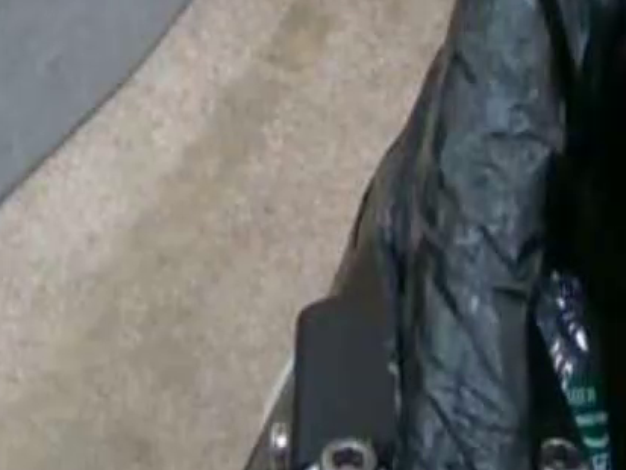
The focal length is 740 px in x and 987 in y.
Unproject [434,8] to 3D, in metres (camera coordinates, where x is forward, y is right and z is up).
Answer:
(0.742, 0.123, 0.168)

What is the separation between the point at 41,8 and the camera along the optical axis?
0.526 m

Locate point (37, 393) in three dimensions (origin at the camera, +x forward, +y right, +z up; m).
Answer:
(0.487, -0.180, -0.078)

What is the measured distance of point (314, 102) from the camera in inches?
25.80

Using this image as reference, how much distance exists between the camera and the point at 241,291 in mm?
545

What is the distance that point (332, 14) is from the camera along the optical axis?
72.0cm

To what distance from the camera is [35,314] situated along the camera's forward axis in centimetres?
51.8

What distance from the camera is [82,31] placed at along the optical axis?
56.9 cm

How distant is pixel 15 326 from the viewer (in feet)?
1.680

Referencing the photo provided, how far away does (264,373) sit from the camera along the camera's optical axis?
0.510 m

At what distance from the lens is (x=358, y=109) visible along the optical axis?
65.7 centimetres
